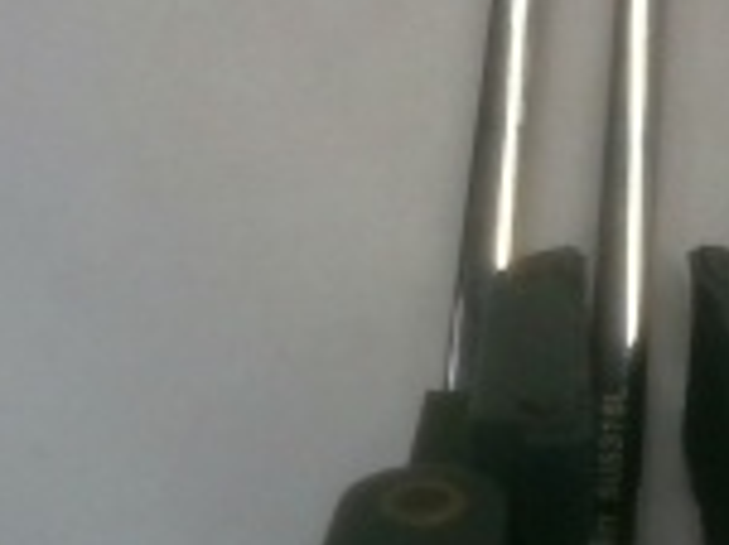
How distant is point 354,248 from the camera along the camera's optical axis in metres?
0.118

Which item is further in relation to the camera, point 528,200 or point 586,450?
point 528,200

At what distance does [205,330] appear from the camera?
121mm

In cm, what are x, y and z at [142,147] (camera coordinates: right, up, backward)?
(-2.5, 1.4, -12.5)

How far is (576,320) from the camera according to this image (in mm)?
82

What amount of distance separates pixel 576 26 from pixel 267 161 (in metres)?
0.038

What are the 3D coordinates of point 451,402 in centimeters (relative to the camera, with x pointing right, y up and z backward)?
(0.7, -1.1, -8.5)

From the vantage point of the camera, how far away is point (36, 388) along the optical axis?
125mm

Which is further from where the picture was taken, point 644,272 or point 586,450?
point 644,272

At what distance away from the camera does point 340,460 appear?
0.380ft

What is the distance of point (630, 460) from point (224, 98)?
0.061 metres

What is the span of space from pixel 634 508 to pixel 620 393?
16 millimetres

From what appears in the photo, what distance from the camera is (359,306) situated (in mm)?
117

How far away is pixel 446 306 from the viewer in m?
0.115

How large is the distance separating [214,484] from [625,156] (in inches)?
2.26

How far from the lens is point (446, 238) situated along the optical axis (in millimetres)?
116

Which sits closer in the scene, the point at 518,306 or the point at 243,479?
the point at 518,306

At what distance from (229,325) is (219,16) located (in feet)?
0.117

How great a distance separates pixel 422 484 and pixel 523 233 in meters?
0.048

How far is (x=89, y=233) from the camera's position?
12.5cm

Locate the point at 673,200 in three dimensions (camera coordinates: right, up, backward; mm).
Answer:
(34, 8, -110)
